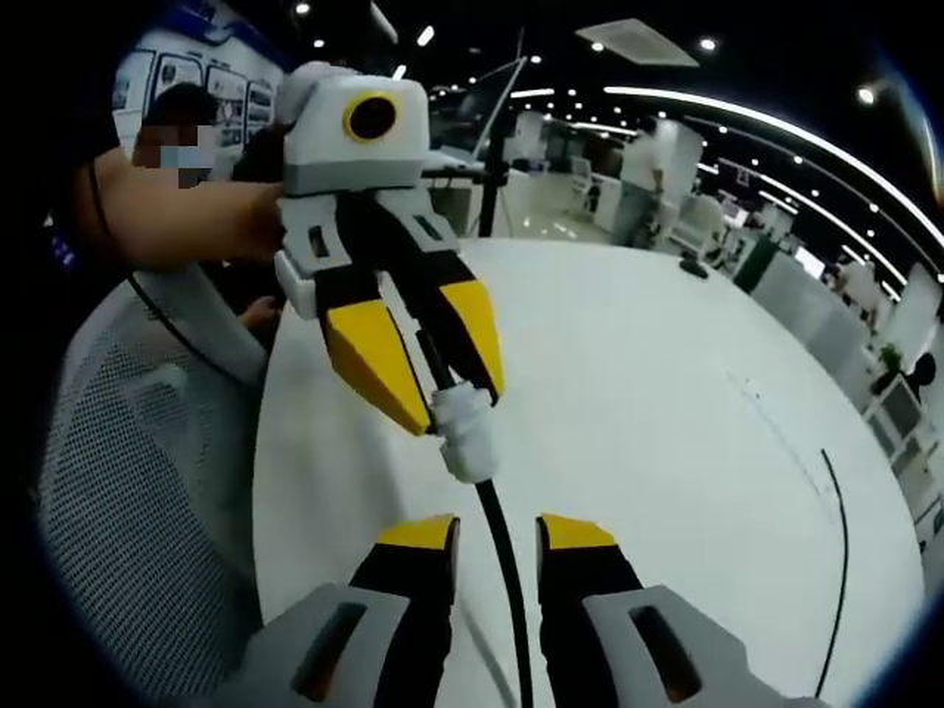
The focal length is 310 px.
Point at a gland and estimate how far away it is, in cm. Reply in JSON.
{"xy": [462, 428], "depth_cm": 9.3}
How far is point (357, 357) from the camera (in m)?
0.095
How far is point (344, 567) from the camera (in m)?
0.151
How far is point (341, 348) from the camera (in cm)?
9.8
